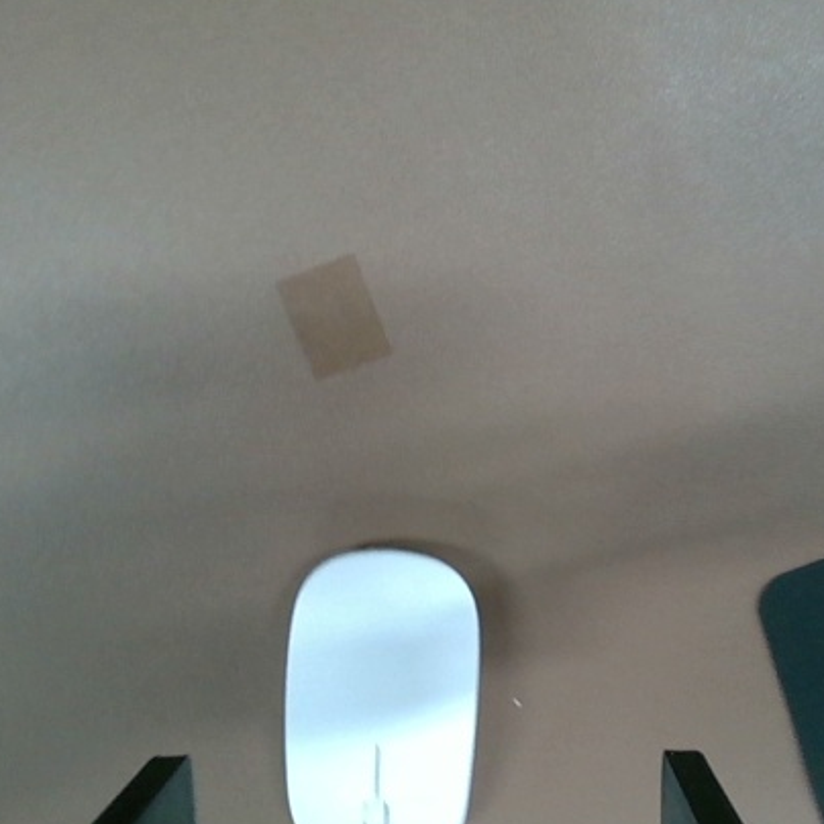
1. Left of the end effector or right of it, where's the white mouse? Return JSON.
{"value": "left"}
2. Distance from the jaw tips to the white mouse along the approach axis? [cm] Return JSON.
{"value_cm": 7.8}
